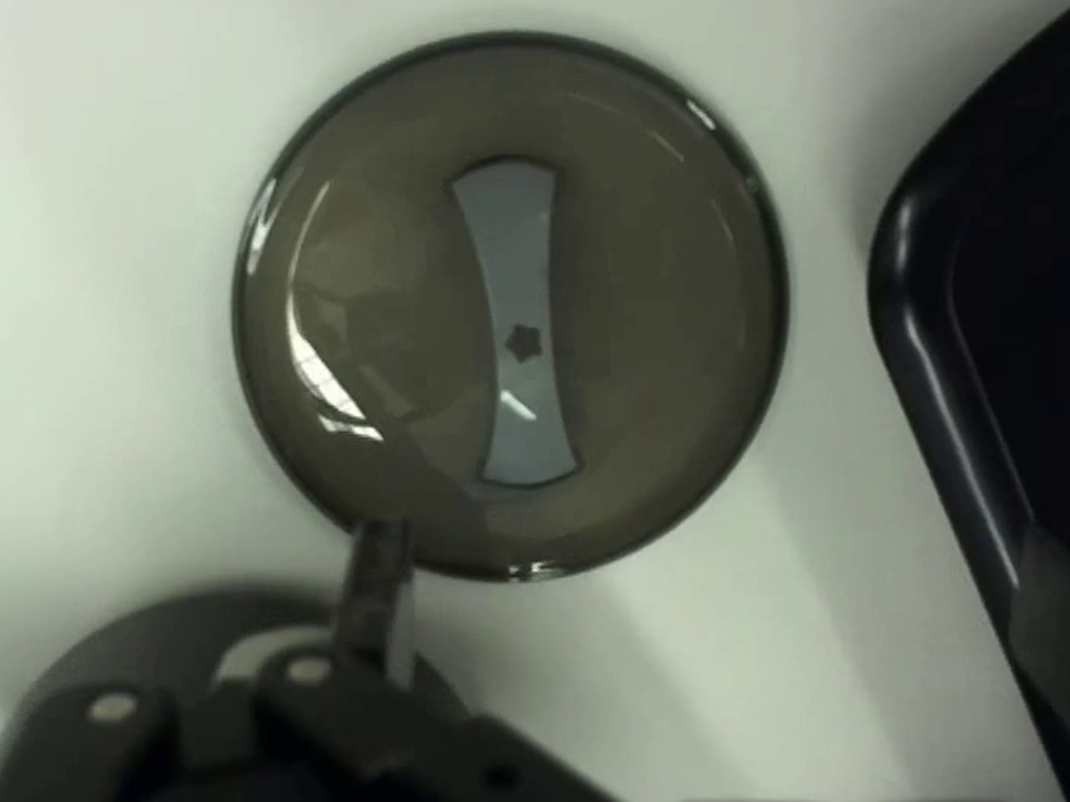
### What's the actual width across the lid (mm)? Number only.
110

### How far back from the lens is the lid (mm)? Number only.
219

